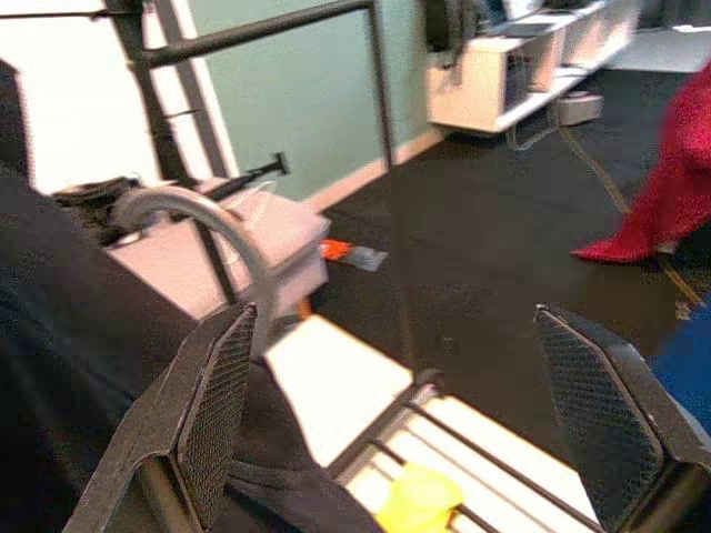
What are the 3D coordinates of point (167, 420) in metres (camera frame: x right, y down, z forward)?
(-0.030, 0.025, 0.071)

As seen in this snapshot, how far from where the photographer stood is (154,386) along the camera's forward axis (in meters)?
0.077

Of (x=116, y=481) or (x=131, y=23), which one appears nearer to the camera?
(x=116, y=481)

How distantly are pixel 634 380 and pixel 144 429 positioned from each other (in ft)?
0.271

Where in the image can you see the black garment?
[66, 365]

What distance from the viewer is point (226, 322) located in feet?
0.312

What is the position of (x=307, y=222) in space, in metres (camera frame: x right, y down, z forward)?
(-0.117, -0.093, 1.071)

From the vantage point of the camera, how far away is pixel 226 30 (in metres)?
0.452

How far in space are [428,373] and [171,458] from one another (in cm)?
90.6

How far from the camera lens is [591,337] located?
0.089 meters

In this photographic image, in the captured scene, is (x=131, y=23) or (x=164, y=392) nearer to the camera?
(x=164, y=392)

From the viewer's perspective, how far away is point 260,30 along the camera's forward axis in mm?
472

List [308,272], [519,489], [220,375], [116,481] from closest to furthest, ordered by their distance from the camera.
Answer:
1. [116,481]
2. [220,375]
3. [519,489]
4. [308,272]

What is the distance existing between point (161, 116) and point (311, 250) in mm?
689

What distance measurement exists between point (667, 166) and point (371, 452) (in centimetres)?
95.8

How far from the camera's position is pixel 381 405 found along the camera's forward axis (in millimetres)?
1026

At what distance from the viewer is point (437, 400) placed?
1.012 m

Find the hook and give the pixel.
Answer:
[204,215]

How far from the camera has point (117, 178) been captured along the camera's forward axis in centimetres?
108.5
